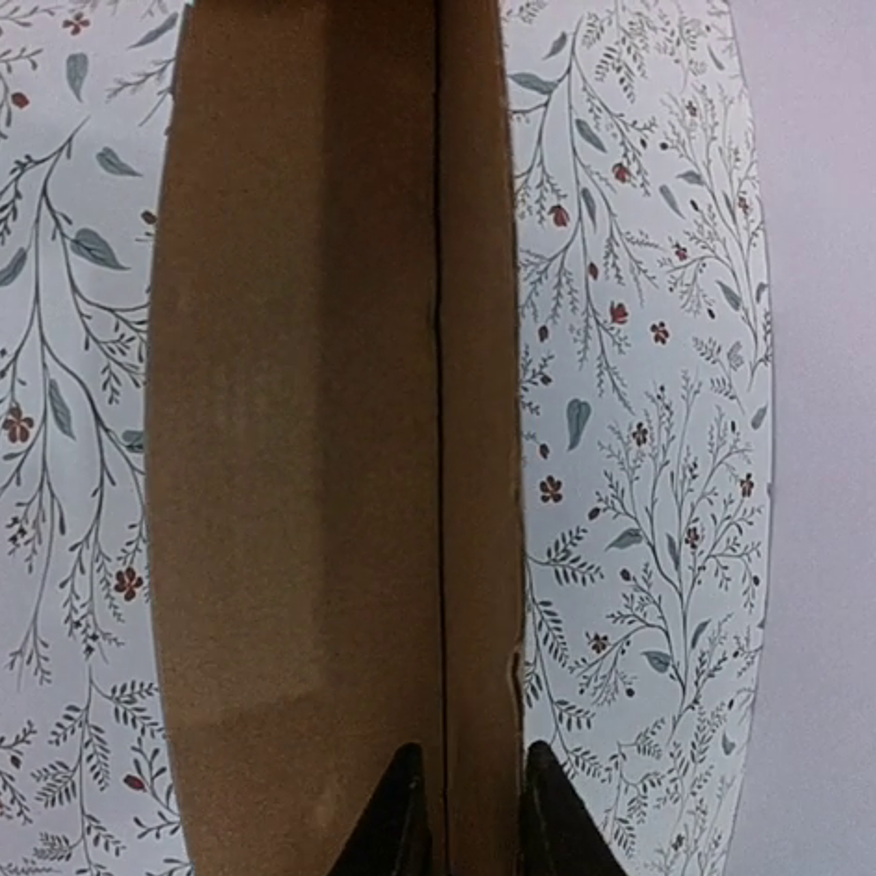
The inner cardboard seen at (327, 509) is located 4.9 cm from the end effector's fingertips.
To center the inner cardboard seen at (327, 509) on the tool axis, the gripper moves 2.4 cm to the left and 3.3 cm up.
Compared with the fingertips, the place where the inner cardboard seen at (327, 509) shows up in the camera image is higher.
